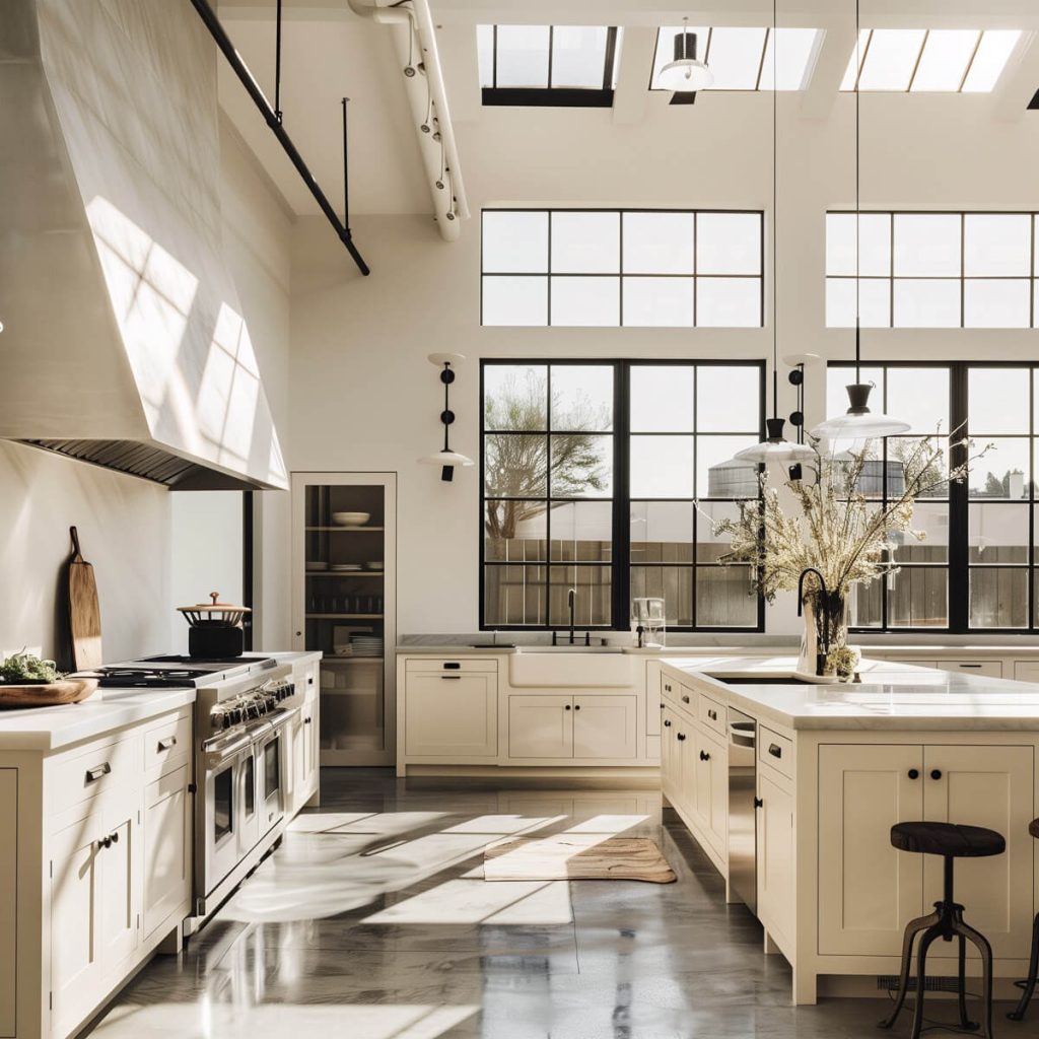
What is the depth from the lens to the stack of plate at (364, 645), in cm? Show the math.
Edge pixels: (350, 645), (383, 646)
Real size across the view ≈ 23.2 cm
Size in pixels = sqrt((383 - 350)^2 + (646 - 645)^2) = 33 px
Focal length ≈ 1020 px
Distance from the camera = focal length * real size / size in pixels = 1020 * 23.2 / 33 = 717.1 cm
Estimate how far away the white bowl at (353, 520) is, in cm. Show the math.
Edge pixels: (332, 518), (370, 518)
Real size across the view ≈ 26.7 cm
Size in pixels = 370 - 332 = 38 px
Distance from the camera = focal length * real size / size in pixels = 1020 * 26.7 / 38 = 716.7 cm
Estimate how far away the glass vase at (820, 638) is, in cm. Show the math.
Edge pixels: (825, 592), (821, 677)
Real size across the view ≈ 38.1 cm
Size in pixels = sqrt((825 - 821)^2 + (677 - 592)^2) = 85 px
Distance from the camera = focal length * real size / size in pixels = 1020 * 38.1 / 85 = 457.2 cm
